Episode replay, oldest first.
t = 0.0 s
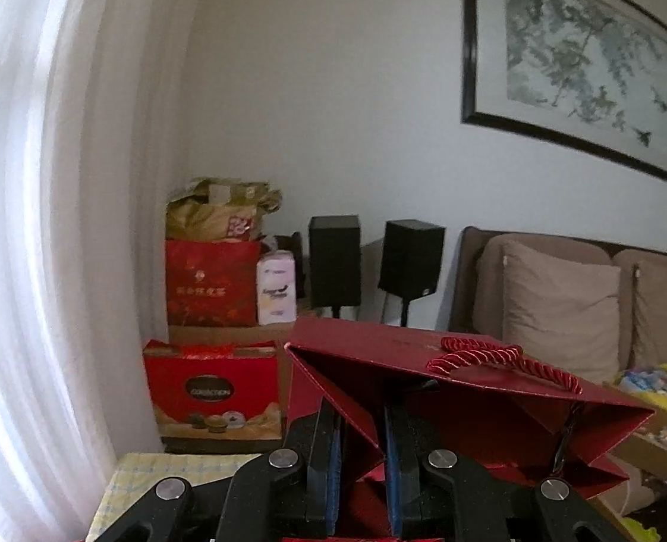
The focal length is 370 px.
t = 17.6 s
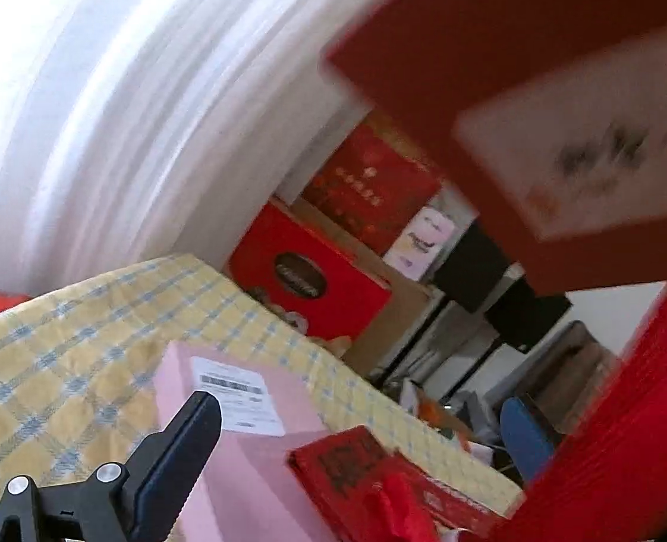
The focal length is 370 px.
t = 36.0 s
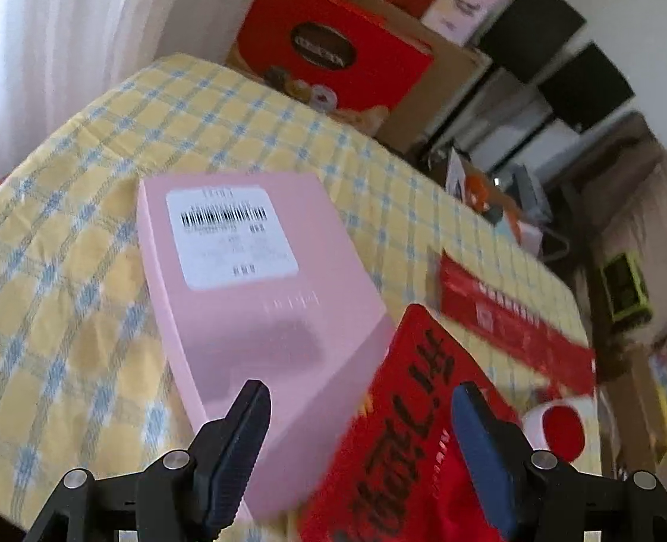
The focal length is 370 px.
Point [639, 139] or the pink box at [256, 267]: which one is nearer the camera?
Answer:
the pink box at [256, 267]
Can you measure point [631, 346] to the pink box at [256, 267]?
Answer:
1.154 m
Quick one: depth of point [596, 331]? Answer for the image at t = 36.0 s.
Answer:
0.548 m
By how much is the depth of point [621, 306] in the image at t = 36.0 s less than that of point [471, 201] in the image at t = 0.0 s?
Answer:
0.698 m
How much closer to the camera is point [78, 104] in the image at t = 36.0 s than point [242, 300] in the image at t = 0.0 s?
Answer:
0.557 m
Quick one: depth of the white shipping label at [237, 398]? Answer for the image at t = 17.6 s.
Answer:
0.219 m
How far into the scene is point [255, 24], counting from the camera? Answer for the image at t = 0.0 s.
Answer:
1.025 m
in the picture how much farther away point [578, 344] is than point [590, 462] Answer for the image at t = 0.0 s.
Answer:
0.872 m
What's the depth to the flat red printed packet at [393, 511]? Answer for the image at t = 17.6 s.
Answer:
0.167 m
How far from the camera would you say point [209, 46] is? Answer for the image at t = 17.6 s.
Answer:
0.325 m
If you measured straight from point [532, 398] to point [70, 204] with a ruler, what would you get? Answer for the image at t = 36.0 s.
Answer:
0.397 m
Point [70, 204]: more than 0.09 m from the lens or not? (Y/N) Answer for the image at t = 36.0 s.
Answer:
Y
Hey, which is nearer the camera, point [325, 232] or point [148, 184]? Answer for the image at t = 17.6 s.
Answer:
point [148, 184]
